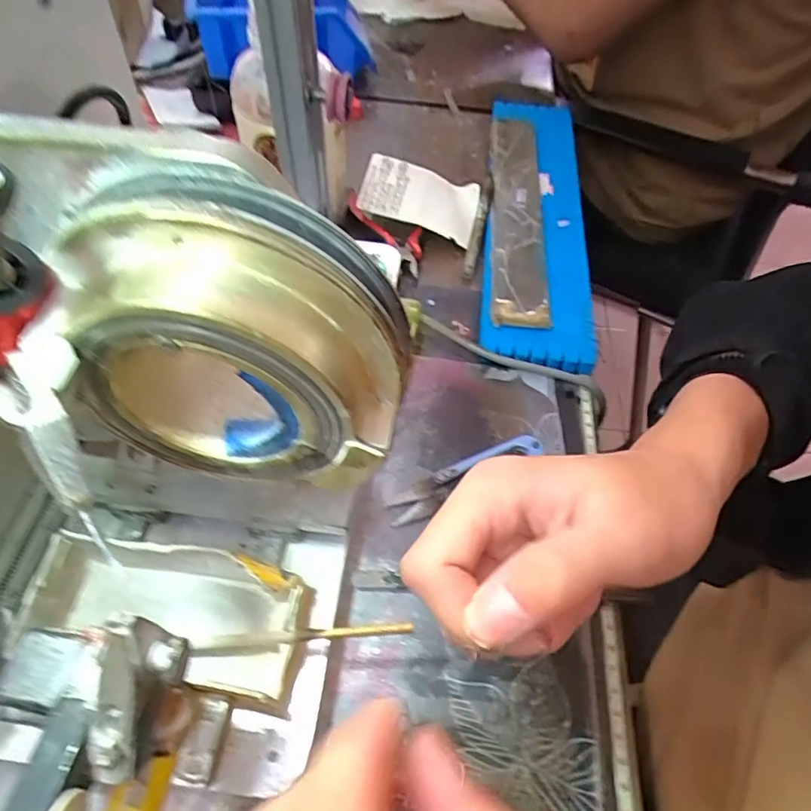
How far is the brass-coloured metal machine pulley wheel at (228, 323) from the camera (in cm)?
18.2
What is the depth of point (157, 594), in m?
0.234
